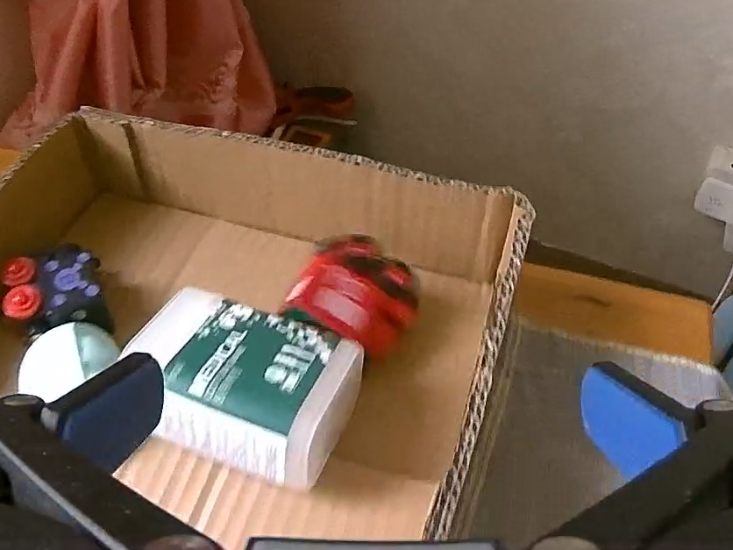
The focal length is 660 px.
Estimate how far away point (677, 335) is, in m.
0.322
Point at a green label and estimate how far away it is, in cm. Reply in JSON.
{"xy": [258, 382], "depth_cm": 23.2}
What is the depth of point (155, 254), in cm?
34.2
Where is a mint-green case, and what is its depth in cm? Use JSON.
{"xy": [69, 356], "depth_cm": 25.8}
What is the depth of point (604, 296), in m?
0.342
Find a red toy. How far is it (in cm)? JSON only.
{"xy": [354, 290], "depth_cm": 28.7}
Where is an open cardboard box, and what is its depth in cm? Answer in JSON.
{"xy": [486, 356], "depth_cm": 22.8}
